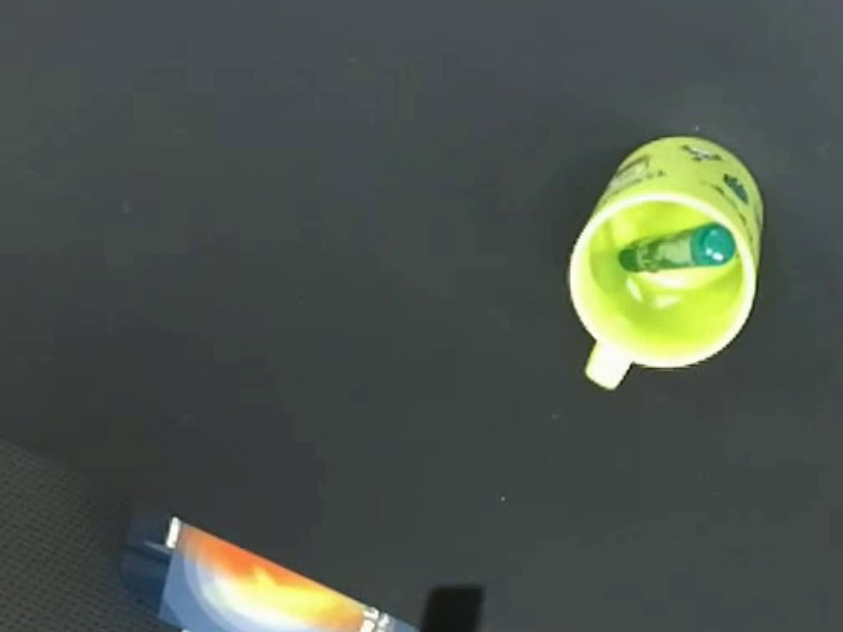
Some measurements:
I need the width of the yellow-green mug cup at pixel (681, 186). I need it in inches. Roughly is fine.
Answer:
4 inches
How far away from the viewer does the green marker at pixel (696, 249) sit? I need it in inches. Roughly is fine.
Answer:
22 inches
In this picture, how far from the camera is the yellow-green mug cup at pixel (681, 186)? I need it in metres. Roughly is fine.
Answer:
0.56 metres
